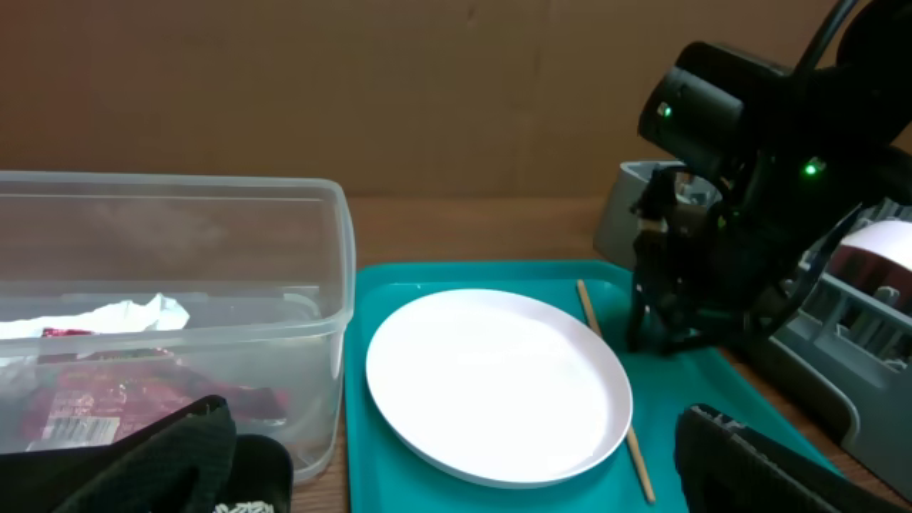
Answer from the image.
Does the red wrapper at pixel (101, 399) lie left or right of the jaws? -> Left.
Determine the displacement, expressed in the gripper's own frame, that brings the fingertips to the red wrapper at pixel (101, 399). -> 6.2 inches to the left, 2.9 inches down and 3.3 inches forward.
